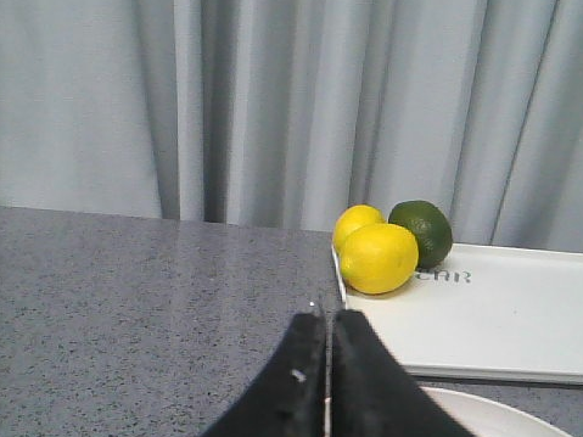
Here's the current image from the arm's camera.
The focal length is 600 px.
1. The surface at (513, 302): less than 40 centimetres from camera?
no
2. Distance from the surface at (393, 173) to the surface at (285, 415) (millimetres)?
I'd say 667 millimetres.
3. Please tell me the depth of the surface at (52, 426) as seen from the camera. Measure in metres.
Roughly 0.359 metres from the viewpoint.
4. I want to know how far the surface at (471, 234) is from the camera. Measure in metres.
I'd say 0.740 metres.
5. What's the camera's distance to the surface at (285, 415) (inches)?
I'd say 3.1 inches.
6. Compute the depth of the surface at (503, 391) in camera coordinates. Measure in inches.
About 16.6 inches.
